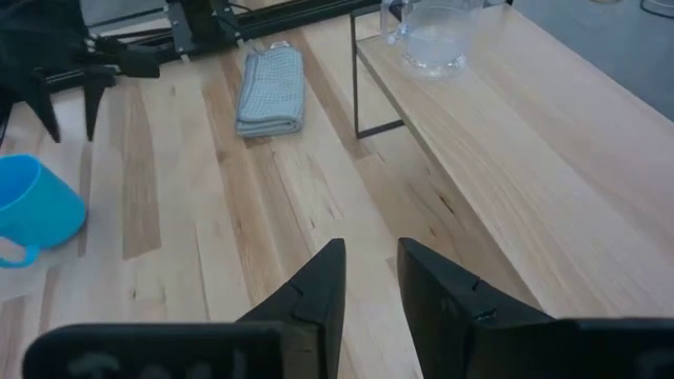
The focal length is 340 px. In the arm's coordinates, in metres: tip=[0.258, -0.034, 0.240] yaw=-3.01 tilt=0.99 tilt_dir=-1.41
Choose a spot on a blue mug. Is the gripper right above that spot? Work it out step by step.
Blue mug: pixel (43, 208)
Going straight down, the gripper lands at: (362, 375)
Gap right in the picture ~ -0.352 m
Gap up in the picture ~ 0.160 m
Picture right, in the arm's axes = (cos(yaw), sin(yaw)) = (cos(-3.01), sin(-3.01)) = (-0.991, -0.131)
Picture up, in the arm's axes = (-sin(yaw), cos(yaw)) = (0.131, -0.991)
Move = gap right * picture right + gap up * picture up = -0.352 * (-0.991, -0.131) + 0.160 * (0.131, -0.991) = (0.370, -0.112) m
New position = tip + move = (0.258, -0.034) + (0.370, -0.112) = (0.628, -0.146) m
Distance to move = sqrt(0.370**2 + (-0.112)**2) = 0.387 m
Lined up (within 0.02 m)? 0.387 >= 0.02, so no
